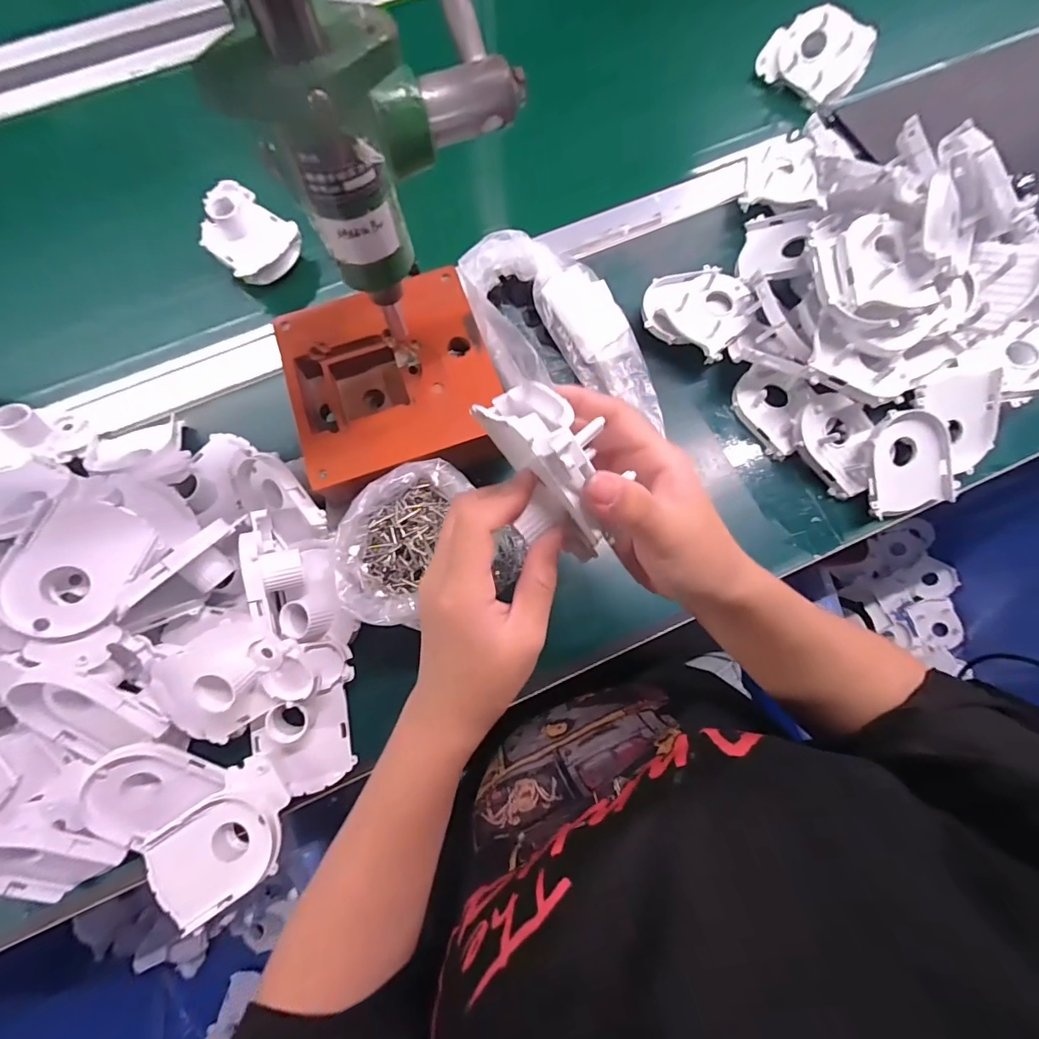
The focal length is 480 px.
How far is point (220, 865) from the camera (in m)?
0.31
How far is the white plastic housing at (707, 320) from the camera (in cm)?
42.4
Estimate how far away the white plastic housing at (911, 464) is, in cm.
38.4
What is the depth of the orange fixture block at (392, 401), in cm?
37.9
